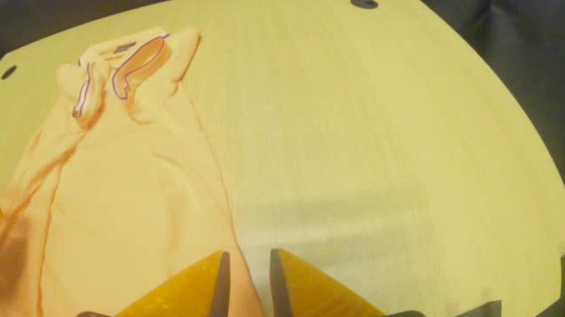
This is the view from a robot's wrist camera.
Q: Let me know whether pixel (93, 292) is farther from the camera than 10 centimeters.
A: yes
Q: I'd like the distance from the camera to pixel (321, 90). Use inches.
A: about 13.0 inches
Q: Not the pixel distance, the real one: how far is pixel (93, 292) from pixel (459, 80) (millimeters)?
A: about 514 millimeters
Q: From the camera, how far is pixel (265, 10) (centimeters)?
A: about 46.6 centimeters
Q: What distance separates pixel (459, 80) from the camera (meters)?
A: about 0.327 meters
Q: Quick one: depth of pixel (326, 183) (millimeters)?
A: about 263 millimeters
